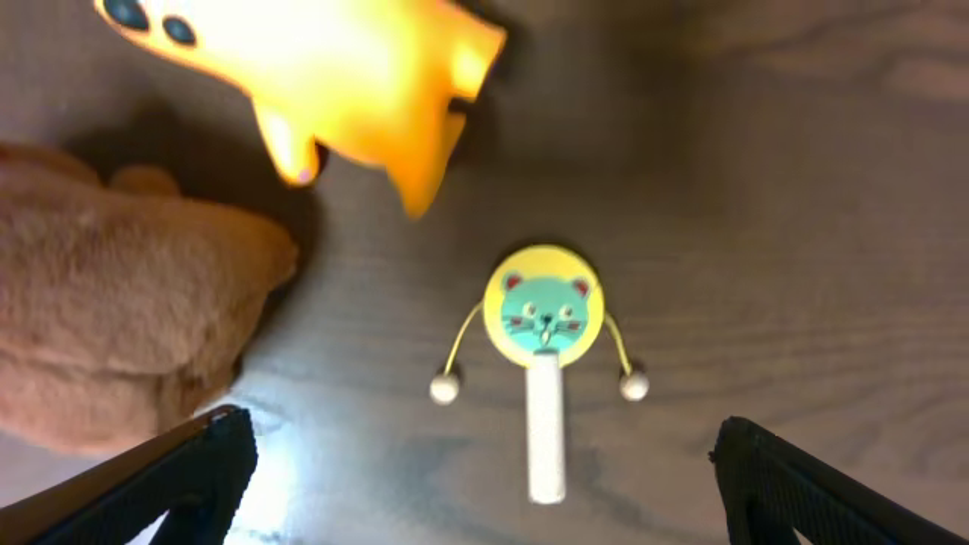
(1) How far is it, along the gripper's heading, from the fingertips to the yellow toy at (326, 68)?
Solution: 8.8 cm.
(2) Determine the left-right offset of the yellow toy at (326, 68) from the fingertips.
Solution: Left by 4.7 cm.
